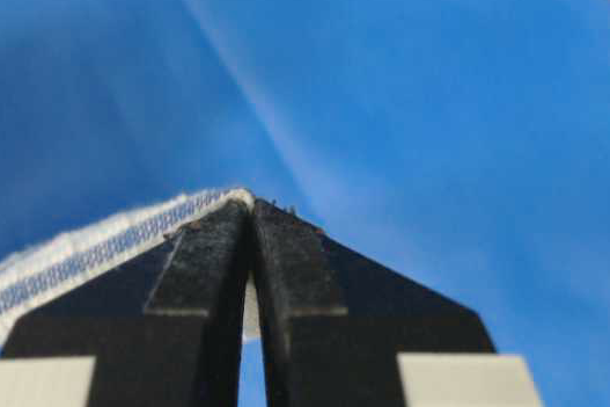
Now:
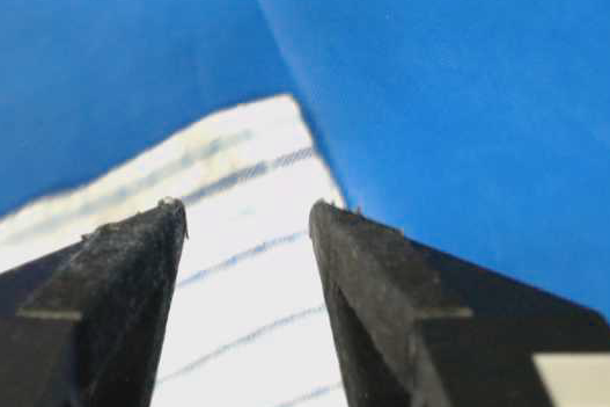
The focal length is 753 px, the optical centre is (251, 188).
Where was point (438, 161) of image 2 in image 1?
[300, 33]
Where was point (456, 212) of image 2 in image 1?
[322, 76]
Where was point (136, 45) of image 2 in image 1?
out of view
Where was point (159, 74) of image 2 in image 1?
out of view
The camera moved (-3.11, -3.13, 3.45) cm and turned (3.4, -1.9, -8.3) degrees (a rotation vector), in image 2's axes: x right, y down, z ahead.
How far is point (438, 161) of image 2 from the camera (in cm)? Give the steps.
In image 1: (300, 33)
Lens distortion: small
Corrected for the turn = (300, 33) rotated by (-3.4, 1.9, 8.3) degrees = (343, 89)
Parallax in x = 343 - 438 = -95 px
Pixels from centre = 343 - 251 = 92 px
Depth = (focal length * move right - pixels from centre * move ahead) / parallax = (753 * (-3.11) - 92 * 3.45) / (-95) = (-2341.83 - 317.4) / (-95) = -2659.23 / (-95) = 28.0 cm
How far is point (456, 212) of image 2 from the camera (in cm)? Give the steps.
In image 1: (322, 76)
Lens distortion: small
Corrected for the turn = (322, 76) rotated by (-3.4, 1.9, 8.3) degrees = (359, 134)
Parallax in x = 359 - 456 = -97 px
Pixels from centre = 359 - 251 = 108 px
Depth = (focal length * move right - pixels from centre * move ahead) / parallax = (753 * (-3.11) - 108 * 3.45) / (-97) = (-2341.83 - 372.6) / (-97) = -2714.43 / (-97) = 28.0 cm
